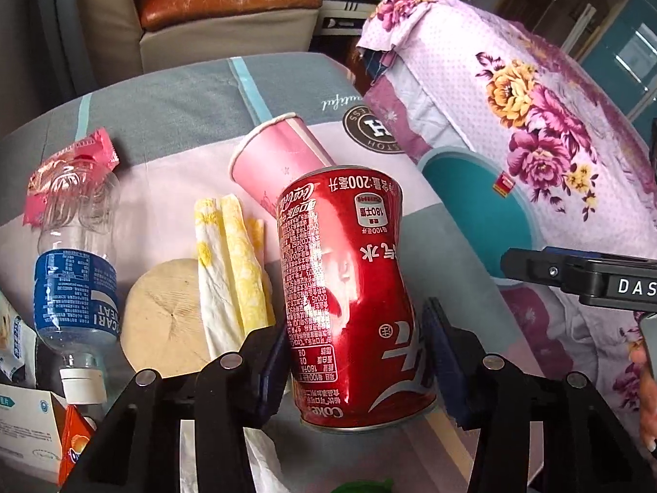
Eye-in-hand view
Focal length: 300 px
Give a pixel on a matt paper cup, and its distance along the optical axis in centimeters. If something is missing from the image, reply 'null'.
(276, 159), 18.6 cm
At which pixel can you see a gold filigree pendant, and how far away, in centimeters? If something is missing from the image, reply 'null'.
null
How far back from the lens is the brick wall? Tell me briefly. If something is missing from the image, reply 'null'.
null
